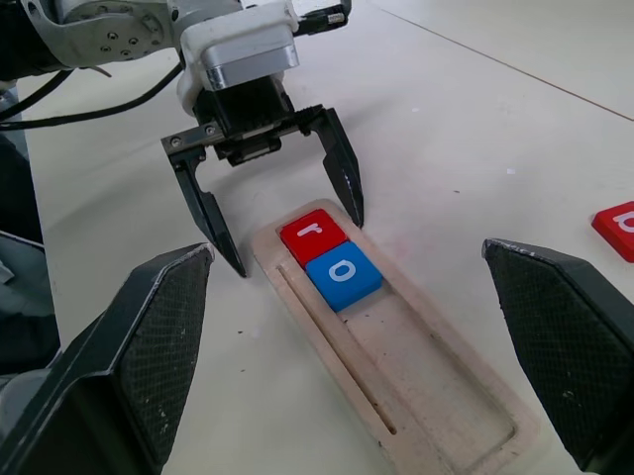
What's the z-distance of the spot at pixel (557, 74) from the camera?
287 mm
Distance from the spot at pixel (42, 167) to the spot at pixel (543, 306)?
394 mm
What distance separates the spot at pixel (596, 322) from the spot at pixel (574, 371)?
11 mm
